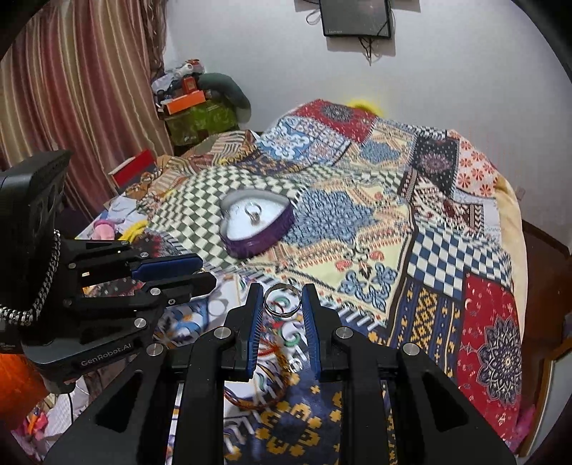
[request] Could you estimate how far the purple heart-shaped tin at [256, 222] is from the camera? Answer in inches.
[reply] 11.0 in
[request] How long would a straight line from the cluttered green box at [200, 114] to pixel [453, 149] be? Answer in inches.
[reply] 60.4 in
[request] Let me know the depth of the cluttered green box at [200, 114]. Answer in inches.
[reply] 53.4 in
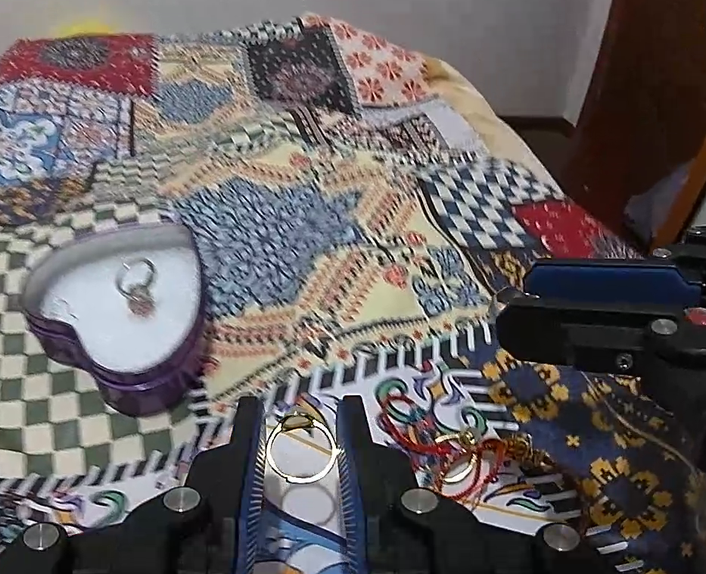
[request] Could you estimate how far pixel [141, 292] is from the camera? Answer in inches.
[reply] 8.5 in
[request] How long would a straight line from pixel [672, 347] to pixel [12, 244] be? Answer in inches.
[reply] 12.7 in
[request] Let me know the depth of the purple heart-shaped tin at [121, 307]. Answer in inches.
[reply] 8.1 in
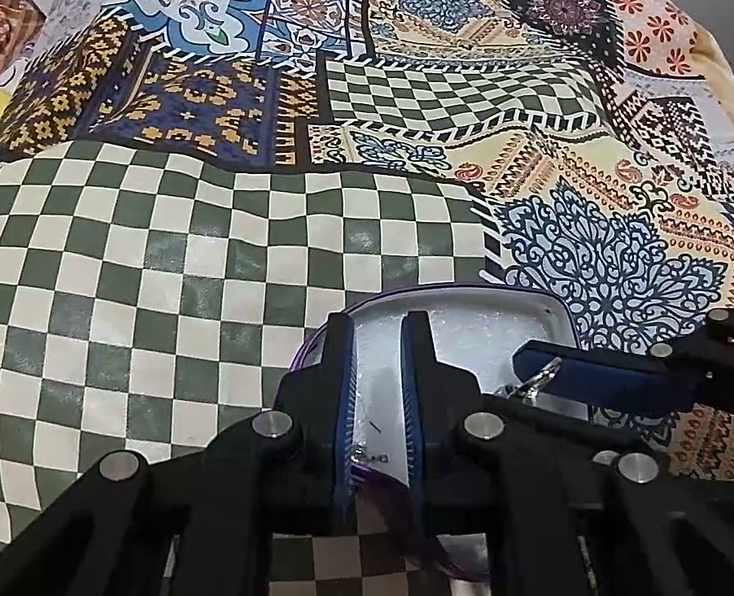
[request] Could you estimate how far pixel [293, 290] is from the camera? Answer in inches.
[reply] 7.0 in
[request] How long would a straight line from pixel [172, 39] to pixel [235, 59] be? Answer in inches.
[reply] 1.9 in
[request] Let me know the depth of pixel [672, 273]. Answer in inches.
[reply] 8.6 in
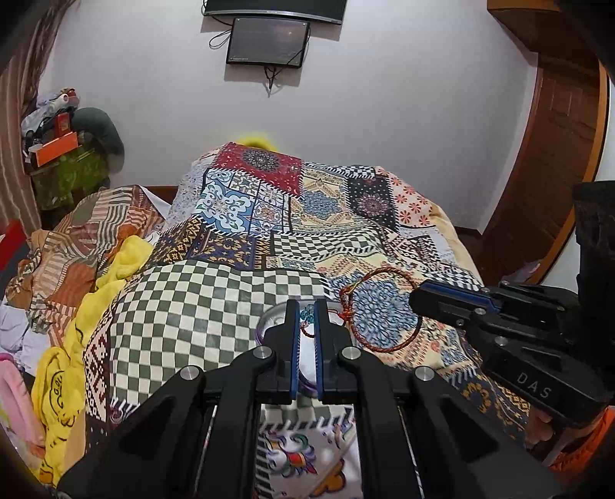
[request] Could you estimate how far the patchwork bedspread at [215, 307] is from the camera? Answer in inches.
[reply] 9.3 in
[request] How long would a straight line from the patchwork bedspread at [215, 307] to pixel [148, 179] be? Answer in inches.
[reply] 58.7 in
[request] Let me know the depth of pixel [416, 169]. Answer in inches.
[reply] 58.3 in
